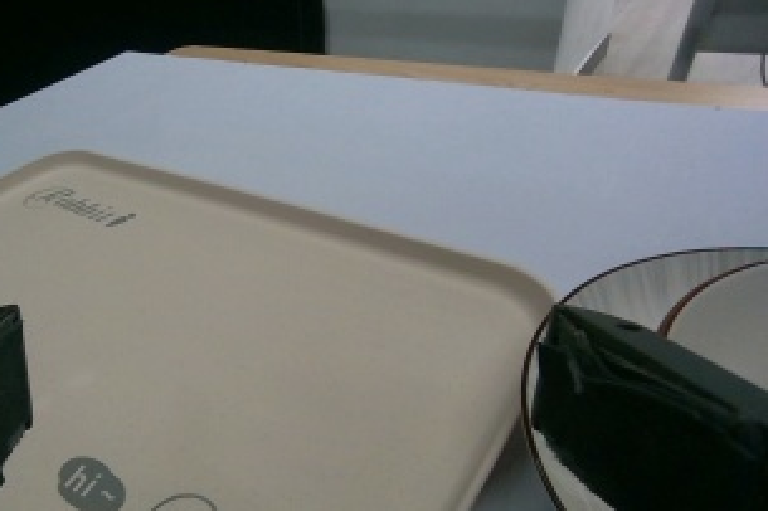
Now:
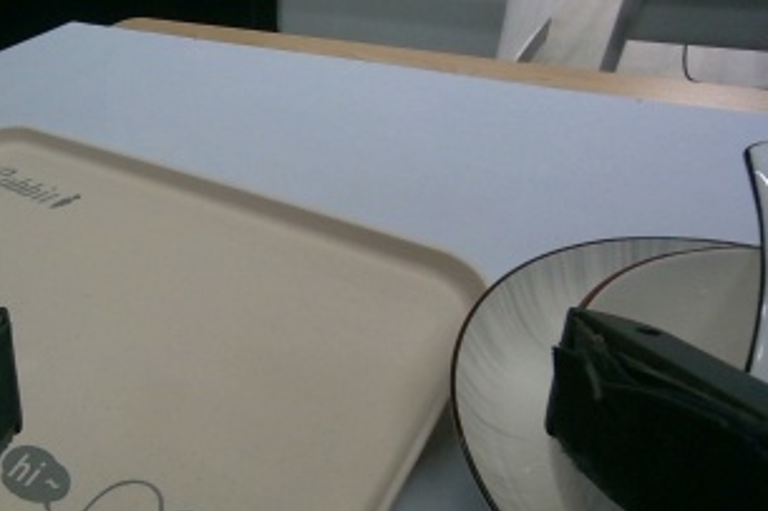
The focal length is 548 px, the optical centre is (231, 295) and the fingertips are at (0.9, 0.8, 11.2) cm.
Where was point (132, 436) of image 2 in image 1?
[186, 450]
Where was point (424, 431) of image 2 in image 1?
[493, 451]
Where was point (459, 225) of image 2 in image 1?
[524, 239]
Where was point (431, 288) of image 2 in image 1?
[496, 303]
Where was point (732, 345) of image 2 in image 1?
out of view
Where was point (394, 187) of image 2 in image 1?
[452, 202]
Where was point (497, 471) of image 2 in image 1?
[578, 497]
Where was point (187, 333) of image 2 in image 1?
[240, 348]
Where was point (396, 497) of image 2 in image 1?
out of view
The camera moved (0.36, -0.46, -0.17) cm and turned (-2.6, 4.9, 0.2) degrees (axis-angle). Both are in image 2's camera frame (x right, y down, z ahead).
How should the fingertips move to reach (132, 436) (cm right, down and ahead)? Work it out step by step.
Same point in image 1: (186, 450)
Lens distortion: small
With the camera's turn undone = (186, 450) rotated by (2.6, -4.9, -0.2) degrees = (140, 425)
Parallax in y = 425 - 436 = -11 px
Pixels from centre = 425 - 295 = 130 px
Depth = (focal length × move down - pixels from centre × move ahead) / parallax = (548 × (-0.46) - 130 × (-0.17)) / (-11) = (-252.08 - (-22.1)) / (-11) = -229.98 / (-11) = 20.9 cm
Right of the camera = (x - centre x) × depth / focal length = (132 - 231) × 20.9 / 548 = -3.8 cm
Down from the camera = (y - centre y) × depth / focal length = (436 - 295) × 20.9 / 548 = 5.4 cm
Offset = (right, down, depth) - fingertips = (-3.8, 5.4, 20.9) - (0.9, 0.8, 11.2) = (-4.7, 4.6, 9.7) cm
Between the fingers? no
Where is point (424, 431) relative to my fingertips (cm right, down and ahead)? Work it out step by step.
Same point in image 1: (493, 451)
Lens distortion: small
With the camera's turn undone = (493, 451) rotated by (2.6, -4.9, -0.2) degrees = (435, 419)
Parallax in y = 419 - 431 = -12 px
Pixels from centre = 419 - 295 = 124 px
Depth = (focal length × move down - pixels from centre × move ahead) / parallax = (548 × (-0.46) - 124 × (-0.17)) / (-12) = (-252.08 - (-21.08)) / (-12) = -231 / (-12) = 19.2 cm
Right of the camera = (x - centre x) × depth / focal length = (424 - 231) × 19.2 / 548 = 6.8 cm
Down from the camera = (y - centre y) × depth / focal length = (431 - 295) × 19.2 / 548 = 4.8 cm
Offset = (right, down, depth) - fingertips = (6.8, 4.8, 19.2) - (0.9, 0.8, 11.2) = (5.9, 4.0, 8.0) cm
Between the fingers? no
